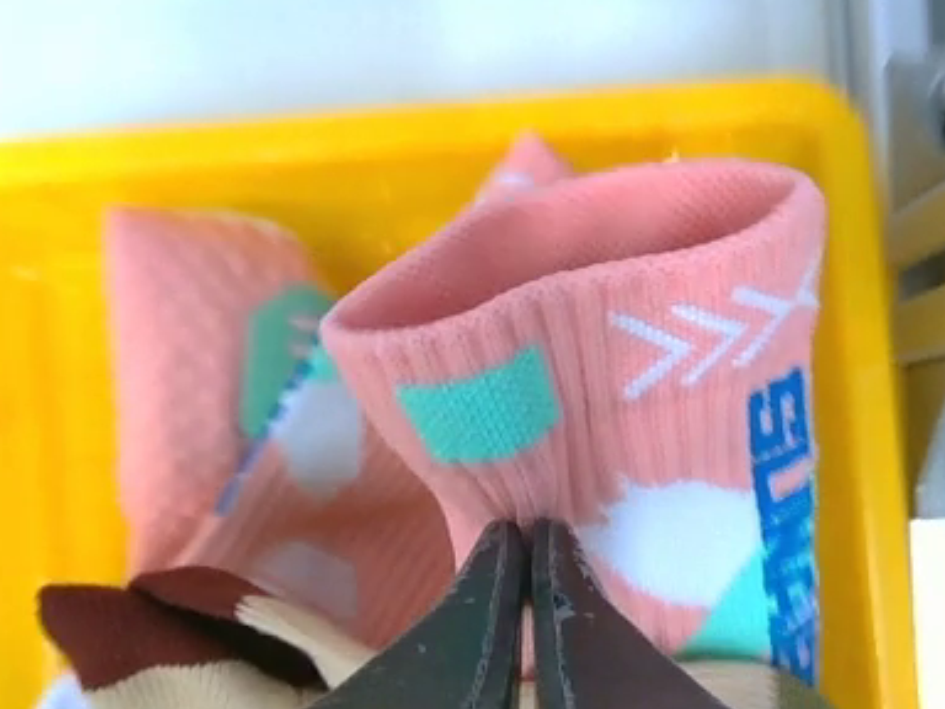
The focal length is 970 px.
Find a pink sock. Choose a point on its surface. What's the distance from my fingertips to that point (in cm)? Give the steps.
Where the fingertips would meet: at (529, 538), depth ≈ 14.9 cm
Pink sock: at (584, 355), depth ≈ 13.5 cm
Ahead = object depth - fingertip depth = 13.5 - 14.9 = -1.4 cm
Right of the fingertips ≈ 0.8 cm
Down from the fingertips ≈ -2.7 cm
Distance = √(ahead² + right² + down²) = √((-1.4)² + 0.8² + (-2.7)²) = 3.1 cm
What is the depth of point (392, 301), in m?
0.142
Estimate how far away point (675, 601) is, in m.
0.150
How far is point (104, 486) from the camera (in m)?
0.277
